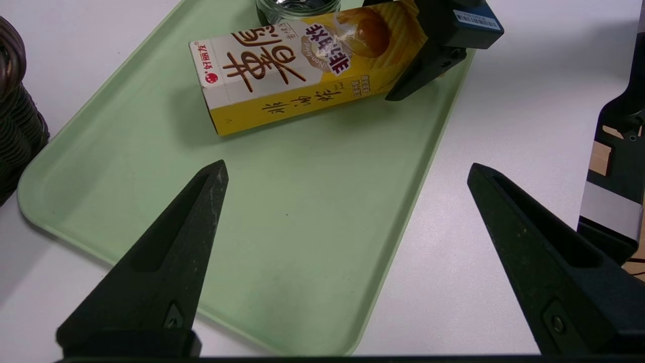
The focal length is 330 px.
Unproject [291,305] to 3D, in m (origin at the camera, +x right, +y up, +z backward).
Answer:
(-0.022, -0.086, -0.231)

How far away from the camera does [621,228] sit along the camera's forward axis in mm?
397

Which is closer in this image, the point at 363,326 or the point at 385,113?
the point at 363,326

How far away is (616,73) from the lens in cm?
34.8

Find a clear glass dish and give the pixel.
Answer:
[297,7]

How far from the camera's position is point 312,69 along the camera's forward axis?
234mm

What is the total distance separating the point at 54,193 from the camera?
23.8 centimetres

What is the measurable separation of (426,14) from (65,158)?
0.928 feet

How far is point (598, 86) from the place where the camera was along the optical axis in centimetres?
33.9

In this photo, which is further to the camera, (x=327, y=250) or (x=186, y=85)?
(x=186, y=85)

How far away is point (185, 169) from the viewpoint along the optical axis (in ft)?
0.841

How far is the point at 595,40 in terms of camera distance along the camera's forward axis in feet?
1.185

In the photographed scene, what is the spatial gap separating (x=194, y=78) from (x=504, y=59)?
30.9 centimetres

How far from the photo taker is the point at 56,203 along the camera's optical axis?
0.774 feet

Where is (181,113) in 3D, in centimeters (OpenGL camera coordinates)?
(-11.9, 5.9, -27.2)

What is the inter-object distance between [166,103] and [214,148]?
61 millimetres

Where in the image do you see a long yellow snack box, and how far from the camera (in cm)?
(282, 71), 22.8 cm

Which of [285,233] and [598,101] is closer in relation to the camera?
[285,233]

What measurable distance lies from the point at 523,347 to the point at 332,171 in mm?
197
